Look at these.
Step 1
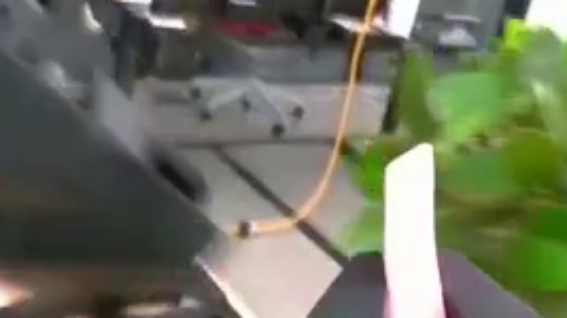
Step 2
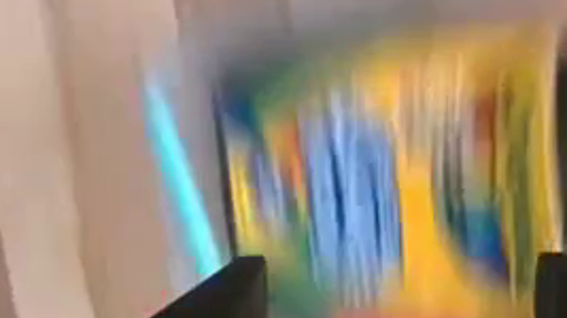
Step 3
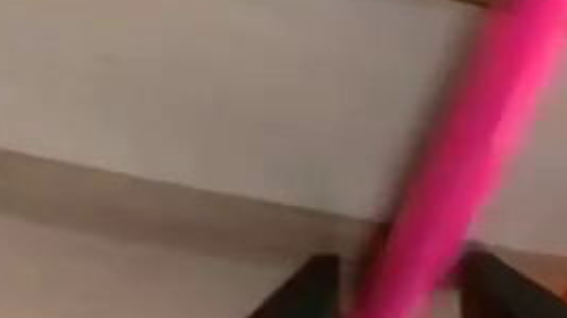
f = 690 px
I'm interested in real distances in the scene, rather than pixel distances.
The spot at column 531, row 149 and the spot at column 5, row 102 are 0.07 m apart.
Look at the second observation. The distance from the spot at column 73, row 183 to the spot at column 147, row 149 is 0.03 m.
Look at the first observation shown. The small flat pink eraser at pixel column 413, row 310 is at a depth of 0.09 m.
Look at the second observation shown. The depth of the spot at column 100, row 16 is 0.24 m.
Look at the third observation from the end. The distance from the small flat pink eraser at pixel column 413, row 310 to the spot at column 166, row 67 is 4.11 m.
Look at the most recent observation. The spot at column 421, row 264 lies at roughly 0.10 m from the camera.
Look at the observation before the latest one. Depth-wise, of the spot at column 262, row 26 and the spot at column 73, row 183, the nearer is the spot at column 262, row 26.
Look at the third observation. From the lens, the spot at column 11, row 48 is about 0.08 m away.
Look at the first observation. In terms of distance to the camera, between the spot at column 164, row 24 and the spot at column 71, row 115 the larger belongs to the spot at column 164, row 24.
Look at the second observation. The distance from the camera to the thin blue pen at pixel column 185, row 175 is 0.24 m.
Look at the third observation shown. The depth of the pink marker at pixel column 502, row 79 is 0.08 m.
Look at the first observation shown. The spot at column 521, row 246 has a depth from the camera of 0.21 m.
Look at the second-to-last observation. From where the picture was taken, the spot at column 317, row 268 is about 0.23 m away.
